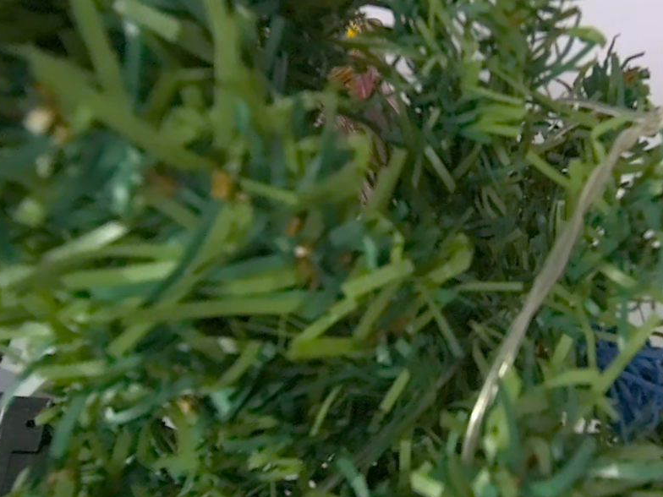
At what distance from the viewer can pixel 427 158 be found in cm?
10.7

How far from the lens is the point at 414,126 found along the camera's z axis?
0.106 meters

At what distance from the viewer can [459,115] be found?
0.344 feet

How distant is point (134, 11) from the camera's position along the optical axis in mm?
69

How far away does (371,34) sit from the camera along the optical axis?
4.09 inches

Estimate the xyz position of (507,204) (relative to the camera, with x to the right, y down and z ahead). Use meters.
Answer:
(0.035, -0.008, 0.108)

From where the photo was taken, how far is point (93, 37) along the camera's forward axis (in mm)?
70

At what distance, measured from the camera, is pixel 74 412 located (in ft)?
0.345

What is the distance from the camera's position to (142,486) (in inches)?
4.19

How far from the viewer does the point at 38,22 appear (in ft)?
0.236
